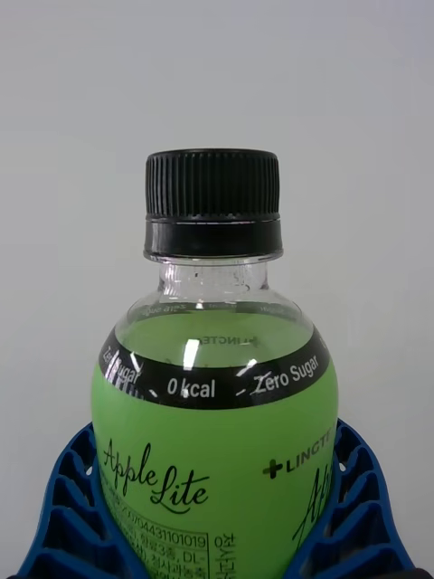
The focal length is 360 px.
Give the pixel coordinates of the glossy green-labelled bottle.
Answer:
[214,424]

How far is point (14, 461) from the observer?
289mm

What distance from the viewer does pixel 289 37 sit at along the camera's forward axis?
264mm

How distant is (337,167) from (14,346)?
0.28 meters

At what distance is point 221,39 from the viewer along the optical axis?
268 mm

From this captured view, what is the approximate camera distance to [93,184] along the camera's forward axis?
0.885ft

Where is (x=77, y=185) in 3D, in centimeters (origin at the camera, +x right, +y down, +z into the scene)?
(-10.6, -8.0, 27.1)

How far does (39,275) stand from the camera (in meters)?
0.27

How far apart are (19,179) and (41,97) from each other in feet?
0.22

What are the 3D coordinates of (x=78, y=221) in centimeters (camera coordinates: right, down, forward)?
(-10.5, -5.3, 26.9)

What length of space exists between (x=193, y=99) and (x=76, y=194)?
0.12m

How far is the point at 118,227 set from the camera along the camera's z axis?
267mm

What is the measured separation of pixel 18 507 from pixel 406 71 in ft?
1.50

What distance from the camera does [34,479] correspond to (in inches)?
11.22

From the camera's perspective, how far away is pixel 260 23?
26.6 cm
